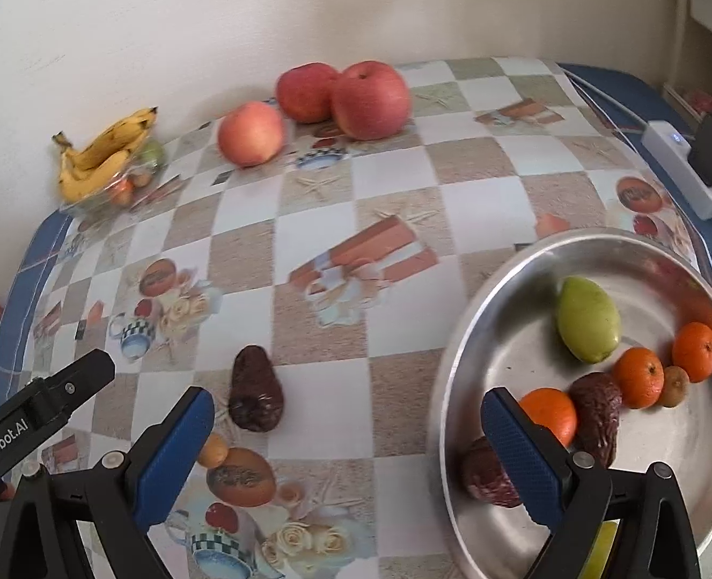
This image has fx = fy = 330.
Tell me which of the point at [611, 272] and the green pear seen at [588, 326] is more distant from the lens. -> The point at [611, 272]
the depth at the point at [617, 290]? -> Approximately 17.3cm
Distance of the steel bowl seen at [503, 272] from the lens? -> Approximately 17.1cm
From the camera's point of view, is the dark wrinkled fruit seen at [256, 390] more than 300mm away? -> No
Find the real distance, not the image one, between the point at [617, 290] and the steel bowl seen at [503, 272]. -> Approximately 9.7cm
